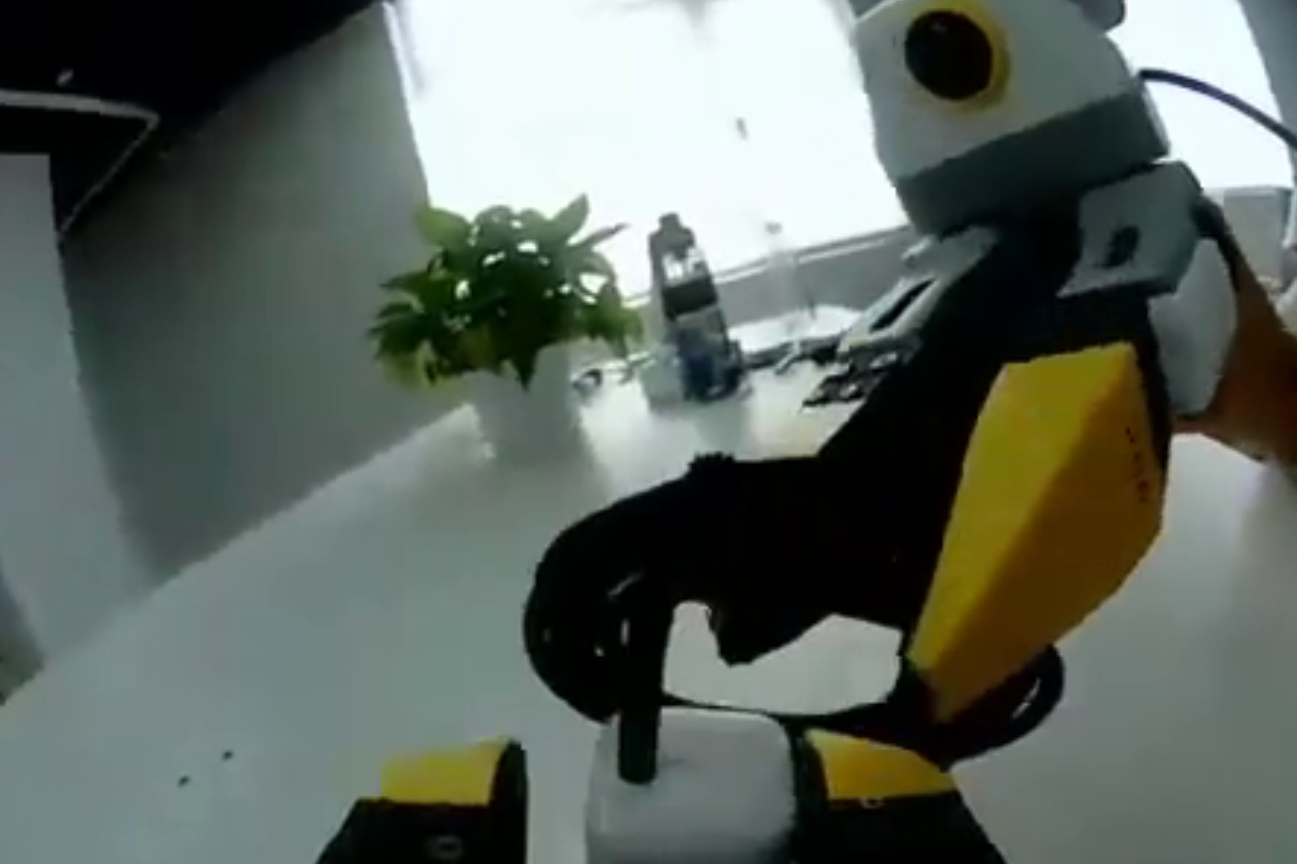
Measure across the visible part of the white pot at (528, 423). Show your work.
True size ≈ 13.0 cm
Edges: (482, 419), (576, 396)
Apparent size = √((576 - 482)² + (419 - 396)²) = 97 px
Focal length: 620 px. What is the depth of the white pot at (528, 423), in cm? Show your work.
Depth = focal length × true size / apparent size = 620 × 13.0 / 97 = 83.1 cm
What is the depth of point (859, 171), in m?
1.97
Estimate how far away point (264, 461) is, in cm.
242.6
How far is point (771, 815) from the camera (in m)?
0.08
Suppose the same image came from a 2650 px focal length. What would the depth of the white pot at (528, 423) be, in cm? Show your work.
Depth = focal length × true size / apparent size = 2650 × 13.0 / 97 = 355.2 cm
